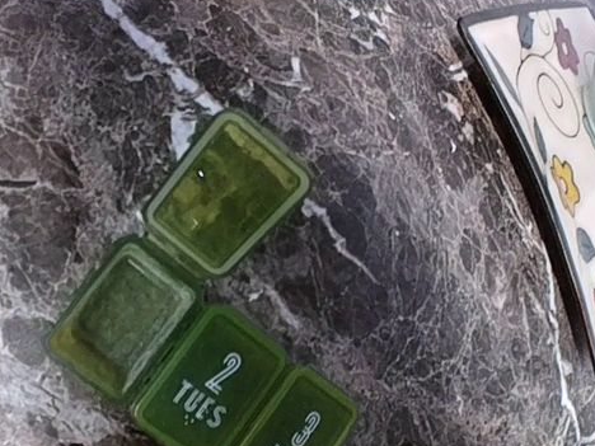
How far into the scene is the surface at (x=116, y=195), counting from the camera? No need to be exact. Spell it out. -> thirteen centimetres
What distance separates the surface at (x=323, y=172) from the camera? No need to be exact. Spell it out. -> sixteen centimetres
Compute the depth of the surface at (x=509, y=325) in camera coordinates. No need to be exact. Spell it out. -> nineteen centimetres
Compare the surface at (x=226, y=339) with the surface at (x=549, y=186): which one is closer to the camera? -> the surface at (x=226, y=339)
